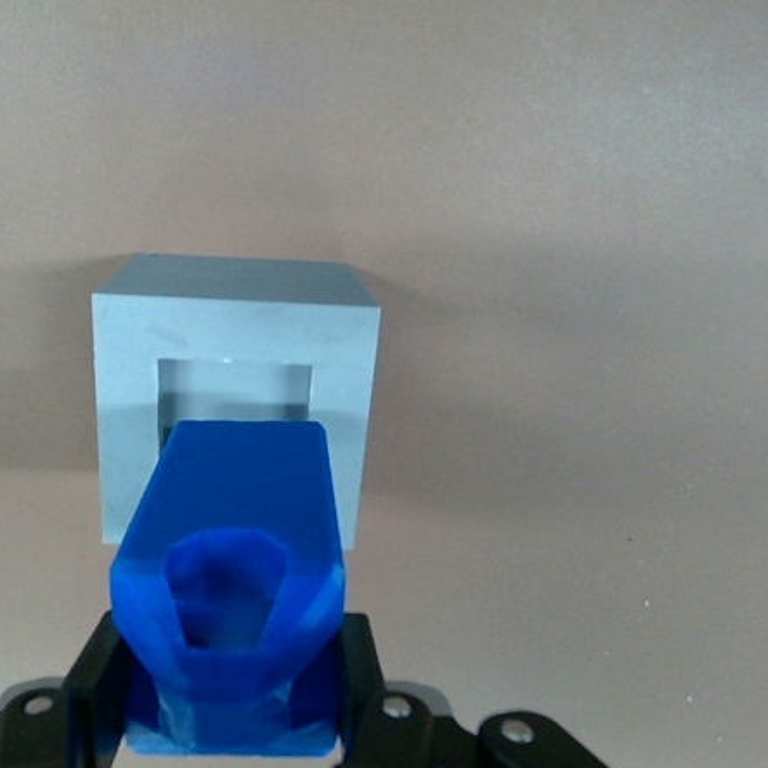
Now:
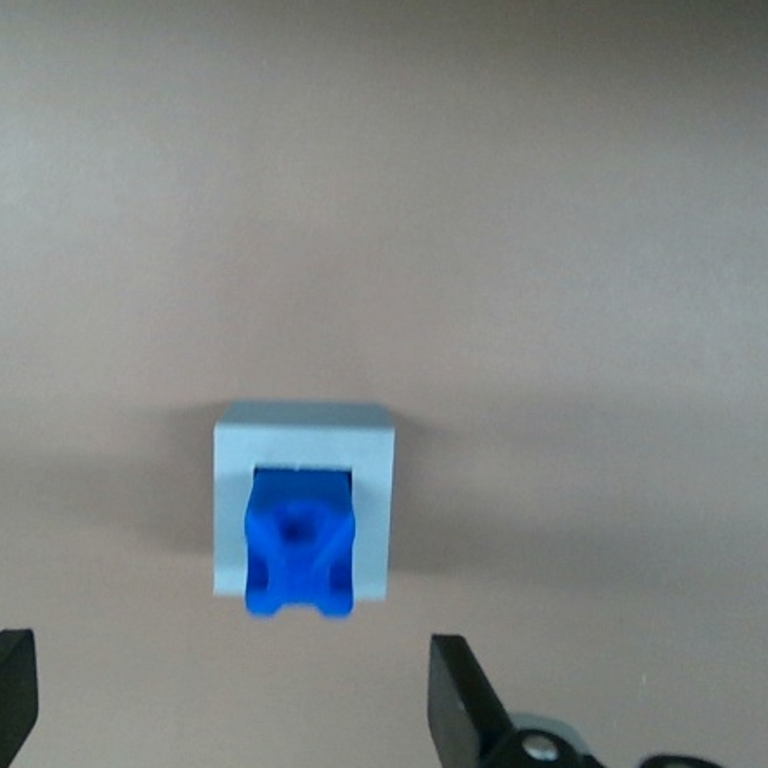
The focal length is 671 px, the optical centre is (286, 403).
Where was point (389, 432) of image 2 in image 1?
[371, 313]
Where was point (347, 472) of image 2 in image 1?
[305, 367]
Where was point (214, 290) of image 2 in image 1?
[95, 76]
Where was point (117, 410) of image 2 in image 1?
out of view
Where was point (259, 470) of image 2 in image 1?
[166, 368]
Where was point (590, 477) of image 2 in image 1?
[629, 369]
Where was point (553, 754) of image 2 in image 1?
on the gripper
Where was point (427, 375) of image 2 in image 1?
[421, 221]
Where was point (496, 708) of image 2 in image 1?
on the gripper
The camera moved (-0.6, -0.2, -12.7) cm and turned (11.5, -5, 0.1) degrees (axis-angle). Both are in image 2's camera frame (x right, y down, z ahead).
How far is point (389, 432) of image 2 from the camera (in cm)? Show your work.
Same point in image 1: (371, 313)
Lens distortion: small
With the camera's turn undone = (371, 313) rotated by (-11.5, 5, -0.1) degrees = (431, 448)
Shift in x = 431 - 389 = 42 px
Pixels from centre = 431 - 286 = 145 px
Depth = (focal length · move right - pixels from centre · move ahead) / shift = (671 · (-0.6) - 145 · (-12.7)) / 42 = (-402.6 - (-1841.5)) / 42 = 1438.9 / 42 = 34.3 cm
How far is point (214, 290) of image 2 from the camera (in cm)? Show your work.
Same point in image 1: (95, 76)
Lens distortion: small
With the camera's turn undone = (95, 76) rotated by (-11.5, 5, -0.1) degrees = (168, 235)
Shift in y = 235 - 290 = -55 px
Pixels from centre = 235 - 403 = -168 px
Depth = (focal length · move down - pixels from centre · move ahead) / shift = (671 · (-0.2) - (-168) · (-12.7)) / (-55) = (-134.2 - 2133.6) / (-55) = -2267.8 / (-55) = 41.2 cm
